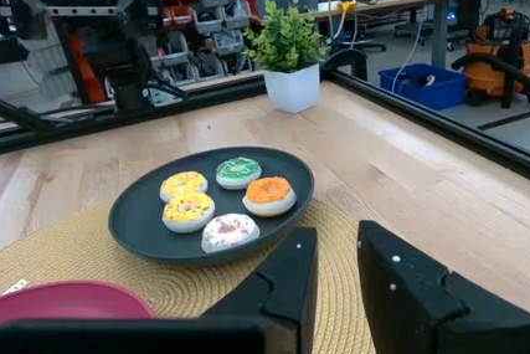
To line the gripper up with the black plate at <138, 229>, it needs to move 0.159 meters to the left.
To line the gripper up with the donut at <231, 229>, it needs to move 0.067 meters to the left.
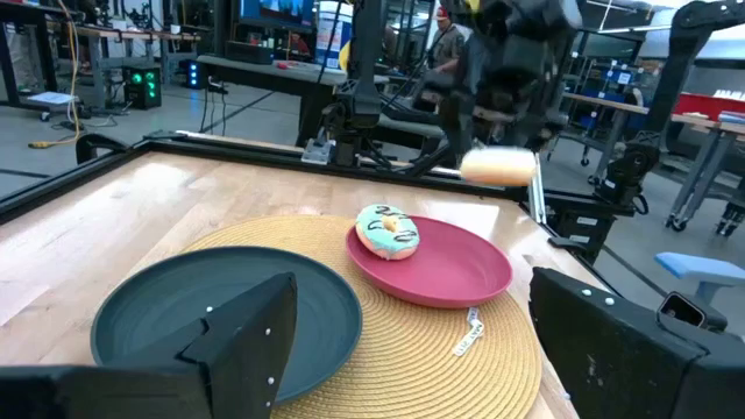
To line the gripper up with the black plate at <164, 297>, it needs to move 0.190 meters to the left.
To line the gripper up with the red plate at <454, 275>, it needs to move 0.083 meters to the right.
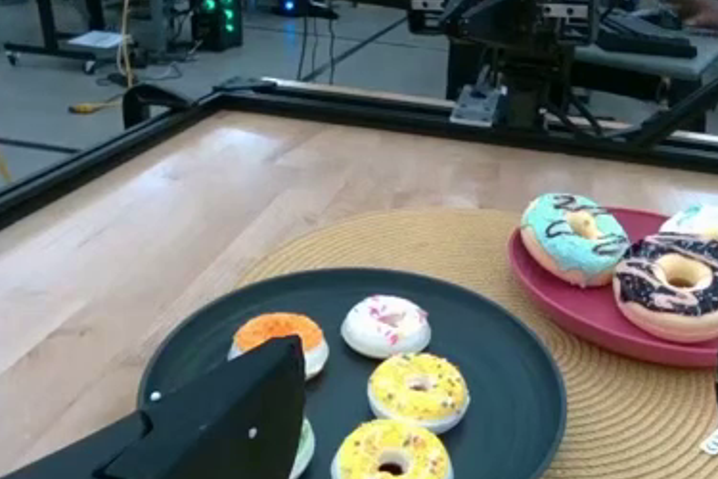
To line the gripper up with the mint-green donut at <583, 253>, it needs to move 0.080 meters to the right.
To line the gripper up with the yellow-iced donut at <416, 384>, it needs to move 0.027 meters to the left.
